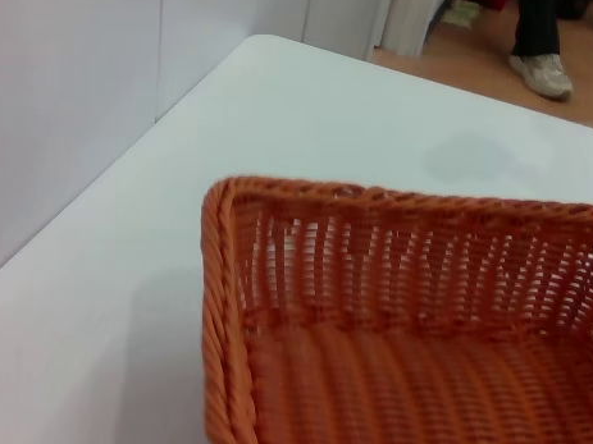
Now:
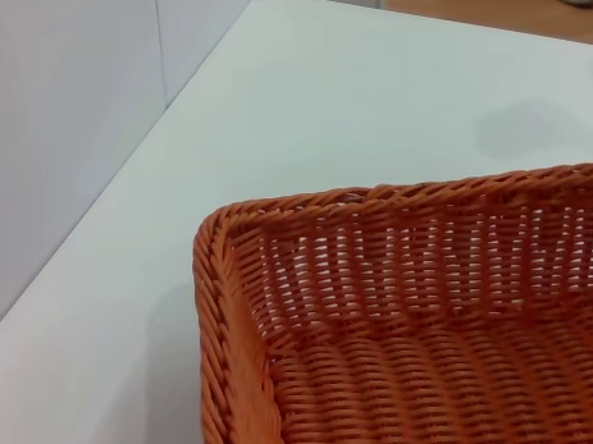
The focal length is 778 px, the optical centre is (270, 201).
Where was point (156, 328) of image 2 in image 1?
[139, 306]
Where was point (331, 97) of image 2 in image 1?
[318, 129]
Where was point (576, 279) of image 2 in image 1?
[531, 307]
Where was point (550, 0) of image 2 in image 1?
[523, 90]
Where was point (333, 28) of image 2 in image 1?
[326, 70]
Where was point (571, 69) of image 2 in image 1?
[539, 132]
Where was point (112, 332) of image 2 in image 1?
[97, 305]
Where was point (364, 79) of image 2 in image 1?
[350, 117]
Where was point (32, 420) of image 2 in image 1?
[16, 372]
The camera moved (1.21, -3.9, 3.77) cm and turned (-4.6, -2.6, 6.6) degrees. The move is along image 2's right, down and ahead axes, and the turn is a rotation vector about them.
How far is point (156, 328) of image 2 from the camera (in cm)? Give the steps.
Match in image 1: (139, 306)
Lens distortion: small
Corrected for the turn = (139, 306) rotated by (4.6, 2.6, -6.6) degrees = (185, 255)
Disparity in y = 255 - 328 = -73 px
Pixels from centre = 255 - 201 = 54 px
Depth = (focal length · move down - pixels from centre · move ahead) / disparity = (778 · (-3.9) - 54 · 3.77) / (-73) = (-3034.2 - 203.58) / (-73) = -3237.78 / (-73) = 44.4 cm
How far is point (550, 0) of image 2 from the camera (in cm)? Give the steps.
Match in image 1: (523, 90)
Lens distortion: small
Corrected for the turn = (523, 90) rotated by (4.6, 2.6, -6.6) degrees = (548, -8)
Disparity in y = -8 - 0 = -8 px, too small to triangulate
Depth by eye ≈ 226.2 cm
